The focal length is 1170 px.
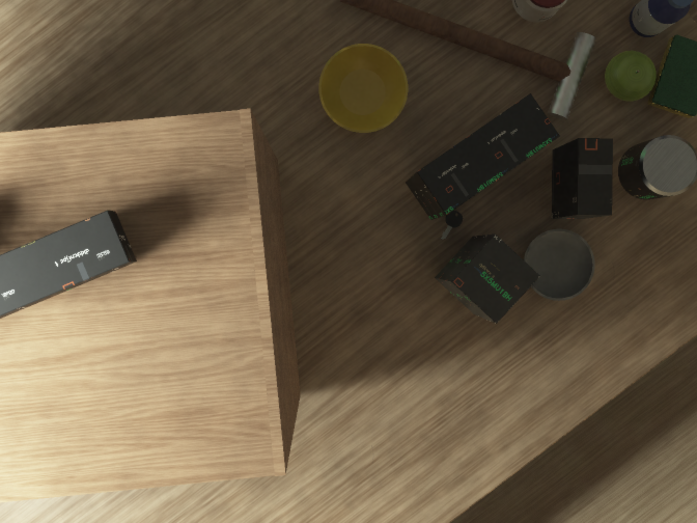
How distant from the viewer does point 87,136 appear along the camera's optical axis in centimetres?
97.8

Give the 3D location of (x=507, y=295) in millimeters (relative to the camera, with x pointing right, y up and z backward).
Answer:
(179, -38, -1324)

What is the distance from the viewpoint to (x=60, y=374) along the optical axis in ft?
3.212

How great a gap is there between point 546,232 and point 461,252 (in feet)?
0.377

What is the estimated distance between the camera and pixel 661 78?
1505 mm

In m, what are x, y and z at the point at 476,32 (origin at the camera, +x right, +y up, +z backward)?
(0.164, 0.293, -1.506)

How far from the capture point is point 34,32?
4.980ft

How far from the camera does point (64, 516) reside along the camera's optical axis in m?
1.524

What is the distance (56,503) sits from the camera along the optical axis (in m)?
1.523

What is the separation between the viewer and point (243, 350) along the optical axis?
3.220 ft

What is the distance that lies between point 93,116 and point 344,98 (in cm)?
32.6

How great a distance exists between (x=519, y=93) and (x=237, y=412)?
72.0cm

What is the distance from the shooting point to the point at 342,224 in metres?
1.527

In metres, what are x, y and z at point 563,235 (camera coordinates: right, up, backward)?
(0.278, 0.034, -1.518)

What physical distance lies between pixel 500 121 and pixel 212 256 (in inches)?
18.80

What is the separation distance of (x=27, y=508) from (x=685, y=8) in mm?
1035

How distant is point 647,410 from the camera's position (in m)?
1.938

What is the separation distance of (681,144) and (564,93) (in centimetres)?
16.7
